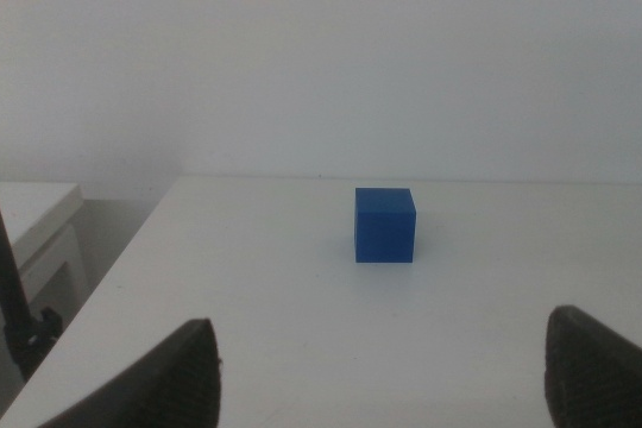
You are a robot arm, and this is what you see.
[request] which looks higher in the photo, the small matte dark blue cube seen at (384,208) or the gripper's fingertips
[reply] the small matte dark blue cube seen at (384,208)
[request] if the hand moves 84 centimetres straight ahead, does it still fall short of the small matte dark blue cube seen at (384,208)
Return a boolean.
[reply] false
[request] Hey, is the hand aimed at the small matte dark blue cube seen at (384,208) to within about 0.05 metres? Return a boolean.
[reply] false
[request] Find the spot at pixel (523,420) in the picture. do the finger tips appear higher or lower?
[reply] higher
